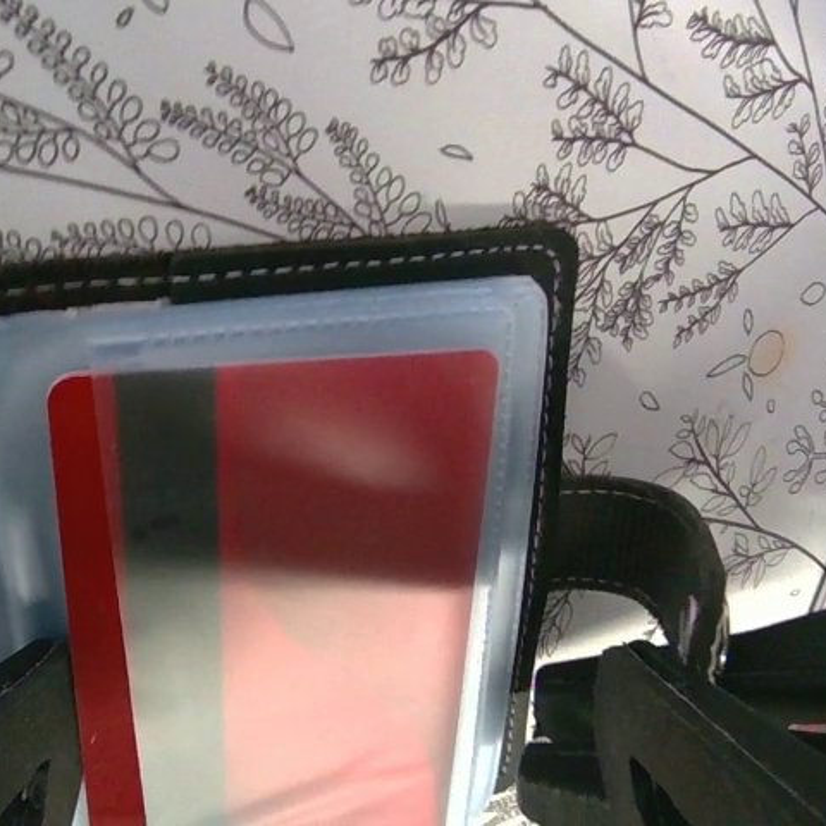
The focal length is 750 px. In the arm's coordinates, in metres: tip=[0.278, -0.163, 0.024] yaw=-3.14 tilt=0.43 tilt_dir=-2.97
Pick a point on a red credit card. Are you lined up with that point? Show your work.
Red credit card: pixel (279, 482)
Spot straight below the gripper: (321, 645)
Offset right in the image ~ -0.004 m
Offset up in the image ~ 0.025 m
Image right, in the arm's axes = (cos(yaw), sin(yaw)) = (cos(-3.14), sin(-3.14)) = (-1.000, -0.002)
Image up, in the arm's axes = (-sin(yaw), cos(yaw)) = (0.002, -1.000)
Move = offset right * image right + offset up * image up = -0.004 * (-1.000, -0.002) + 0.025 * (0.002, -1.000) = (0.004, -0.025) m
Goal = tip + move = (0.278, -0.163) + (0.004, -0.025) = (0.282, -0.188) m
Length of the move = sqrt(0.004**2 + (-0.025)**2) = 0.025 m
Lined up (within 0.02 m)? 0.025 >= 0.02, so no
